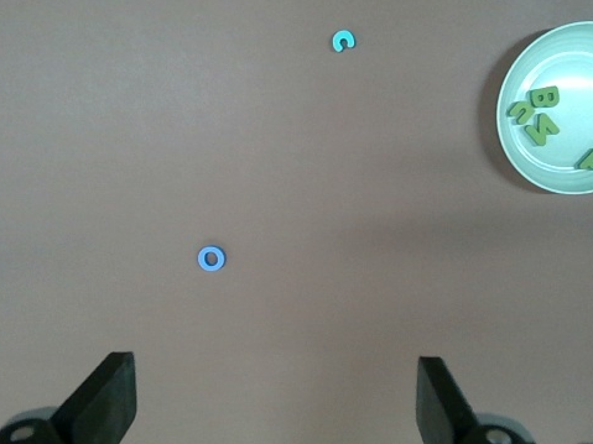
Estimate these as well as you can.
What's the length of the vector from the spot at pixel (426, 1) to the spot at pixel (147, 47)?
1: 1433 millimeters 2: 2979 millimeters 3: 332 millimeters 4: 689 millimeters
3

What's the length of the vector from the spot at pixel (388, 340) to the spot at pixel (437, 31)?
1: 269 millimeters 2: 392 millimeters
2

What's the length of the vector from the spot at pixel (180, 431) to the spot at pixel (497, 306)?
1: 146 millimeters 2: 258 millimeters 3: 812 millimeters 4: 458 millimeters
4

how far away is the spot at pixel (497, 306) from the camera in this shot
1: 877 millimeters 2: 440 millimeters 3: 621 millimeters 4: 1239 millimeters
3

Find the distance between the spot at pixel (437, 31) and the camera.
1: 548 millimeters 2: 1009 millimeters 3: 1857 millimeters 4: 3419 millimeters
1

